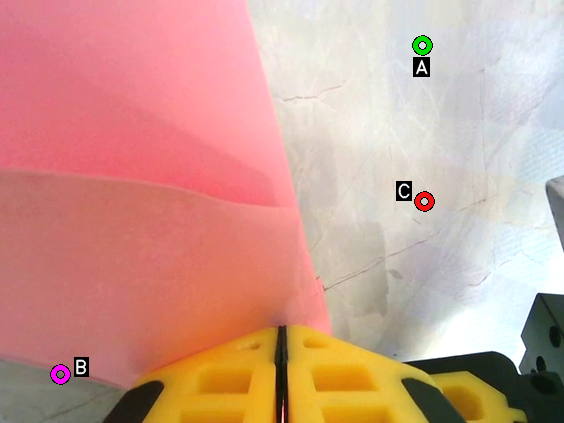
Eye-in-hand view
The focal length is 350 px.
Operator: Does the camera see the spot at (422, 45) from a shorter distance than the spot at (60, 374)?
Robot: No
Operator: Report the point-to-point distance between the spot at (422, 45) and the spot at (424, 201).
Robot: 50 mm
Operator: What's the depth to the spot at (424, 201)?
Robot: 119 mm
